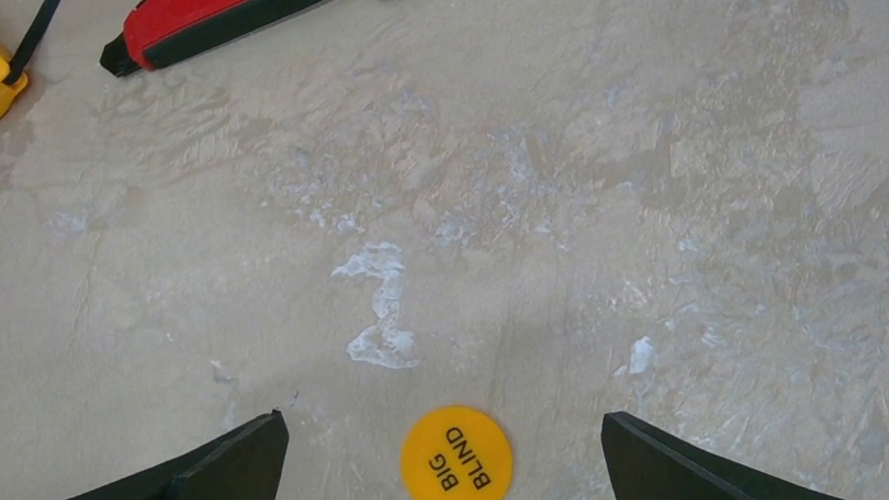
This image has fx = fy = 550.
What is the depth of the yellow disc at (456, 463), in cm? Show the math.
Real span ≈ 4.8 cm
Endpoints: (401, 463), (511, 463)
Apparent span = 511 - 401 = 110 px
Distance = focal length * real span / apparent span = 550 * 4.8 / 110 = 24.0 cm
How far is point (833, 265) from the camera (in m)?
0.23
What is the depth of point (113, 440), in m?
0.26
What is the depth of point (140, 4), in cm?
26.7
